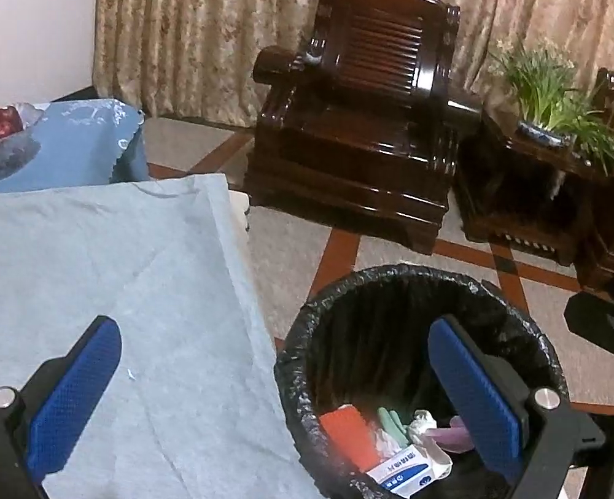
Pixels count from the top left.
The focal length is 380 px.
> hey which is further back, pixel (169, 166) or pixel (163, 110)
Tell me briefly.
Pixel (163, 110).
> For the log: distance between pixel (455, 364) and pixel (436, 104), in cm? Tell me briefly.
Somewhere around 146 centimeters.
> Order pixel (416, 81) and pixel (400, 210) by distance to the camera: which is closest? Answer in a sentence.
I'd say pixel (400, 210).
> How far does the camera sit from pixel (156, 30), in cm? Answer in a sentence.
The camera is 193 centimeters from pixel (156, 30).
> In this picture, how far from the camera is pixel (455, 364), in cm? Tell me briefly.
About 10 centimeters from the camera.
